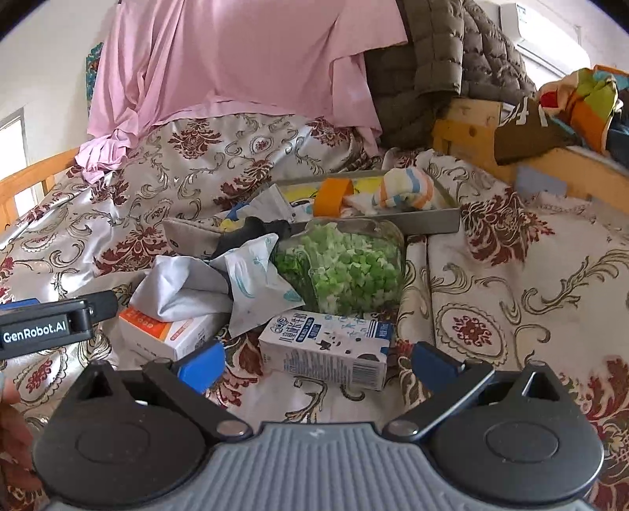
Operator: From the camera, how far is the surface at x=328, y=412? (Unit: centimetres) No need to be exact.
Robot: roughly 21 centimetres
Operator: distance camera the surface at x=294, y=125
(Unit: centimetres) No need to be exact.
Robot: roughly 70 centimetres
Operator: How far away does the surface at x=232, y=124 sit from the point where this was shot? (Unit: centimetres) No need to be exact.
Robot: roughly 71 centimetres
